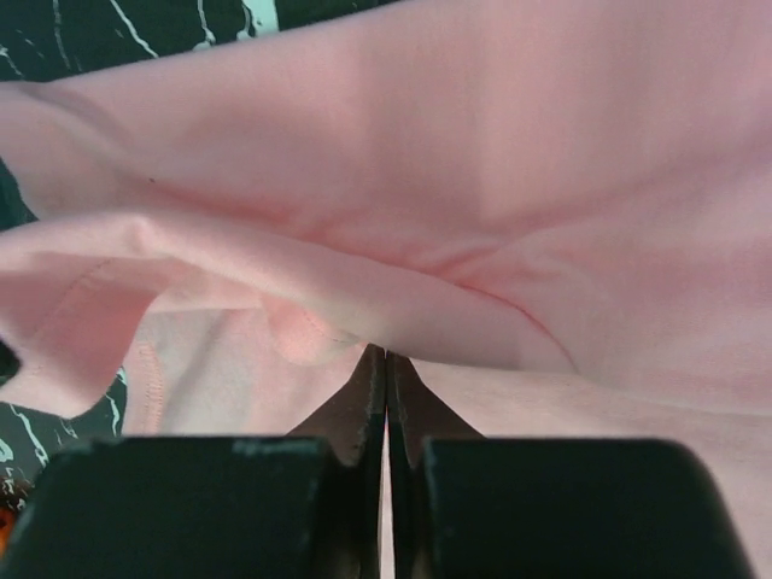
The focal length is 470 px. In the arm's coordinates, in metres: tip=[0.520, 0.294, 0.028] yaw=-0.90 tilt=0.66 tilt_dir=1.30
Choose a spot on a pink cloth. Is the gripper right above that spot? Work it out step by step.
Pink cloth: pixel (524, 186)
Where the gripper would land: (396, 344)
Error right in the picture ≈ 0.037 m
Error up in the picture ≈ 0.053 m
Picture right, in the arm's axes = (cos(yaw), sin(yaw)) = (cos(-0.90), sin(-0.90)) = (0.622, -0.783)
Picture up, in the arm's axes = (-sin(yaw), cos(yaw)) = (0.783, 0.622)
Move = error right × picture right + error up × picture up = 0.037 × (0.622, -0.783) + 0.053 × (0.783, 0.622) = (0.065, 0.004) m
Target = tip + move = (0.520, 0.294) + (0.065, 0.004) = (0.585, 0.298) m
Distance to move = √(0.065² + 0.004²) = 0.065 m
Lined up (within 0.02 m)? 0.065 ≥ 0.02, so no
